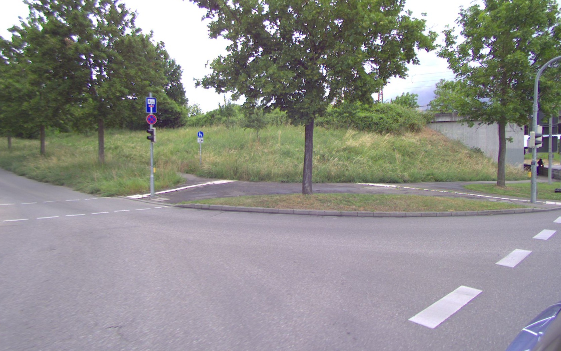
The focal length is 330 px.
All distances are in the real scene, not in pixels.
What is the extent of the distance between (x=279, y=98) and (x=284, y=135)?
1848 centimetres

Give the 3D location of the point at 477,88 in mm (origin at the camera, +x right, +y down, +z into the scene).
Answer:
(10270, -4367, 17482)

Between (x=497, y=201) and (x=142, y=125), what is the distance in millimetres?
48637

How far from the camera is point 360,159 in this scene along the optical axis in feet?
73.2

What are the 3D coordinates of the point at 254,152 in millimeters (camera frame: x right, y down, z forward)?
(-1793, -1501, 22428)

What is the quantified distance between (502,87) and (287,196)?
14.2 metres

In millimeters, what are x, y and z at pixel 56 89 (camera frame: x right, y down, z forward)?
(-12376, -4547, 17654)

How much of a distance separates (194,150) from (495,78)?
2115cm

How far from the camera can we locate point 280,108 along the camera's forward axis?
438 inches

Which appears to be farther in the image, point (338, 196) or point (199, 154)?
point (199, 154)

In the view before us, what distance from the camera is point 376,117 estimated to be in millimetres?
32562

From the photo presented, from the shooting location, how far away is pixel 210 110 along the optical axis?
153 feet

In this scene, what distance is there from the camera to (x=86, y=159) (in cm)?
2360

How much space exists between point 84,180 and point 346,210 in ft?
48.0

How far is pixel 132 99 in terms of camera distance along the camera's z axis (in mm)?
20766

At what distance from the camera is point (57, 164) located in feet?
69.5

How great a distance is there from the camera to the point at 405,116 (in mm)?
33350

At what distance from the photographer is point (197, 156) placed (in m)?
22.2

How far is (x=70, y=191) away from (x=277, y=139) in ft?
52.2

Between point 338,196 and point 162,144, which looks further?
point 162,144

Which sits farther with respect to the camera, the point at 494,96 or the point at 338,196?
the point at 494,96

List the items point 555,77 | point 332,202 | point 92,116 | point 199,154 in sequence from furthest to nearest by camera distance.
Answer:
point 199,154
point 92,116
point 555,77
point 332,202

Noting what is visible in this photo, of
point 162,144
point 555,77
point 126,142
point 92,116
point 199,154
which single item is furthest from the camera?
point 126,142
